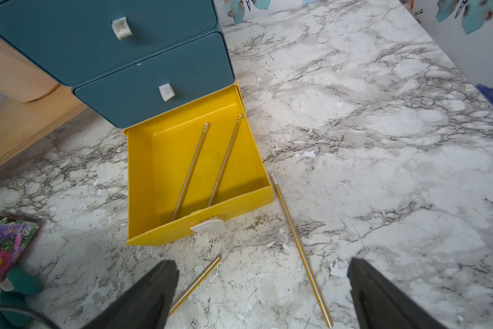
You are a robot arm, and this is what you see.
Measured along the approach axis, the fingertips are short of the yellow drawer at (162, 230) by 10cm.
Relative to the end effector, the yellow drawer at (162, 230) falls on the left.
